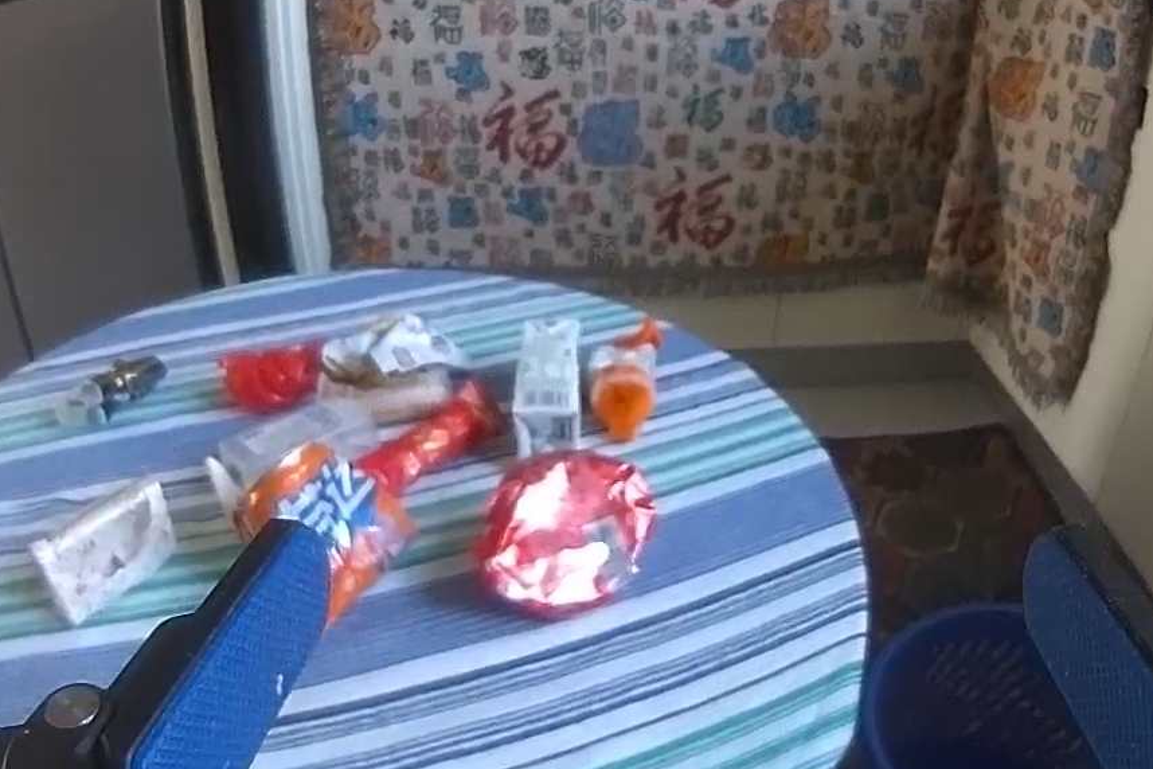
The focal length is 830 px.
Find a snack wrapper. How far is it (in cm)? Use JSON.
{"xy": [570, 516], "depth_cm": 40.0}
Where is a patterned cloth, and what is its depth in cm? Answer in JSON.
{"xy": [1063, 19], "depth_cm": 95.6}
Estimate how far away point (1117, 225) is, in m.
0.936
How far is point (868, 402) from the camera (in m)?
1.400
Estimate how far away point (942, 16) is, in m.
1.116
